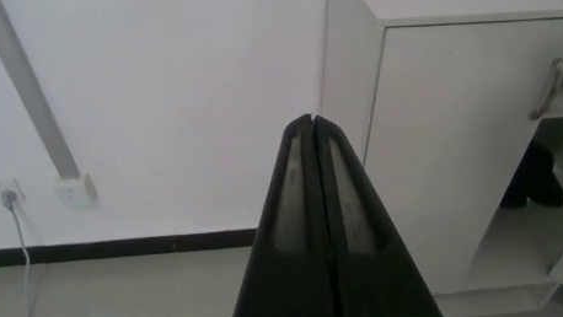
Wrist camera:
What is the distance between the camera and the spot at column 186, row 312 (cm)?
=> Its depth is about 101.5 centimetres.
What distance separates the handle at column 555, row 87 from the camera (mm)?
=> Somewhere near 511 millimetres.
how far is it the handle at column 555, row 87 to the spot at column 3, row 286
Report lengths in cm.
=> 128.8 centimetres
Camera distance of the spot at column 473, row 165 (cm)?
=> Looks like 61.0 centimetres.
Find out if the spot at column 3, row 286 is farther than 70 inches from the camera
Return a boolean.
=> False
